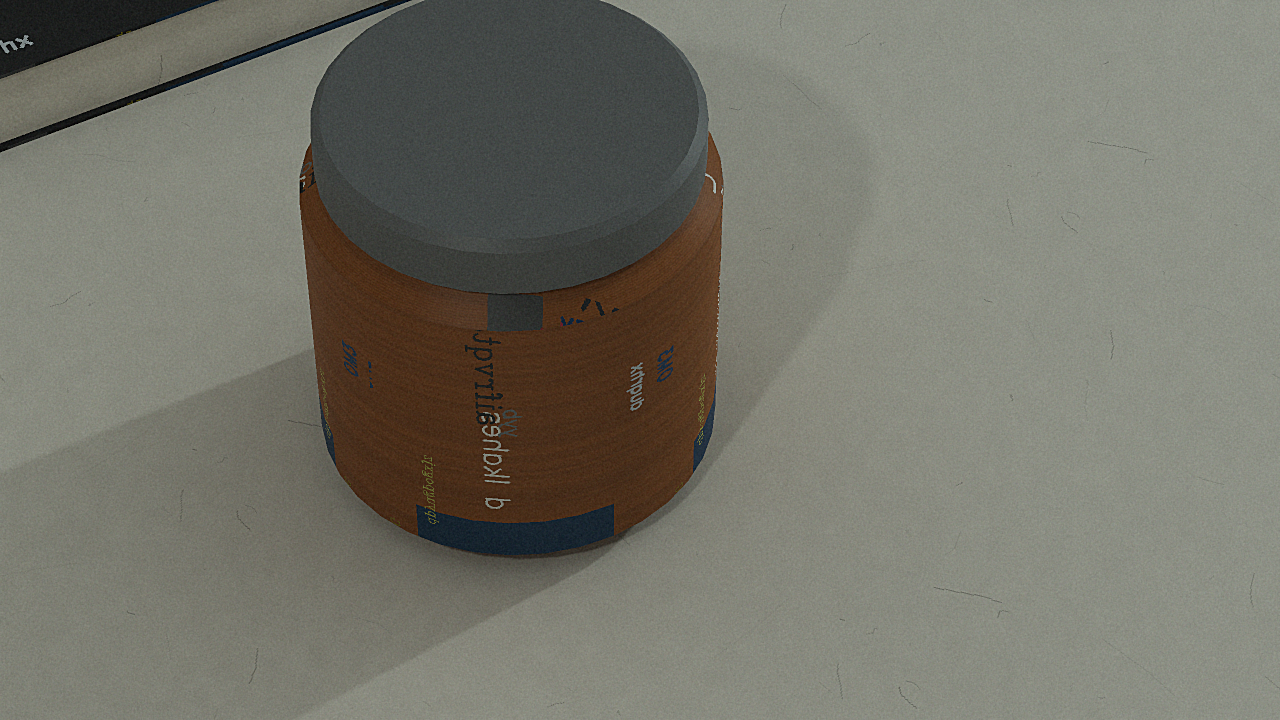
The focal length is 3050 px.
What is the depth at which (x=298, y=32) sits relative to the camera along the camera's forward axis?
2.550ft

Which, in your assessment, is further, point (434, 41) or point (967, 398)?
point (967, 398)

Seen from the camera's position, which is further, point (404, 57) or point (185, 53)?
point (185, 53)

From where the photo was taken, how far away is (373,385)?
0.628 metres

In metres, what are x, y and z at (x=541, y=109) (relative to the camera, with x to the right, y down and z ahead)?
(-0.020, -0.051, 0.618)

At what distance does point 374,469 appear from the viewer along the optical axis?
64.9 centimetres

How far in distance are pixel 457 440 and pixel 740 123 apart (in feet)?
0.531

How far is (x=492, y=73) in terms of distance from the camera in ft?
2.051

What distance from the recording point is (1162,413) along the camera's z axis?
69.0 centimetres

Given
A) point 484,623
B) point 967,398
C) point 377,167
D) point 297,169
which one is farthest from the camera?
point 297,169

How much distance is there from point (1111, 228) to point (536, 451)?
0.580 feet

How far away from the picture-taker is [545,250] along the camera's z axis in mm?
592

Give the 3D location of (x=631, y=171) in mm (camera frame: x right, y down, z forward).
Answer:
(-2, -37, 605)

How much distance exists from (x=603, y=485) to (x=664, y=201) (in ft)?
0.235

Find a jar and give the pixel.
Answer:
(513, 270)

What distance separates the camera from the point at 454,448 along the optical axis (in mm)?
630

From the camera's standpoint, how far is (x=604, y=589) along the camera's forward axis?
0.653 m

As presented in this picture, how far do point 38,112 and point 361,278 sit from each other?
17.2cm
